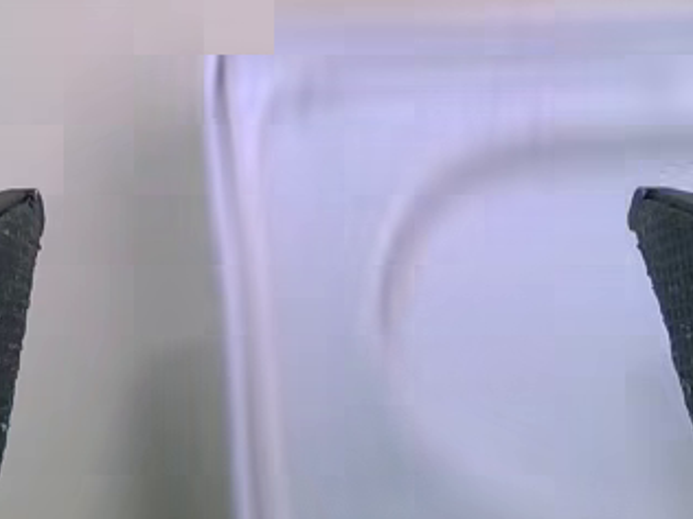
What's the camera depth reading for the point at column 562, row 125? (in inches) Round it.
About 6 inches
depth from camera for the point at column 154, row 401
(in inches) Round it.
About 5 inches
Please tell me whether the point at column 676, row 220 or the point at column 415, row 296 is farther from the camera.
The point at column 415, row 296
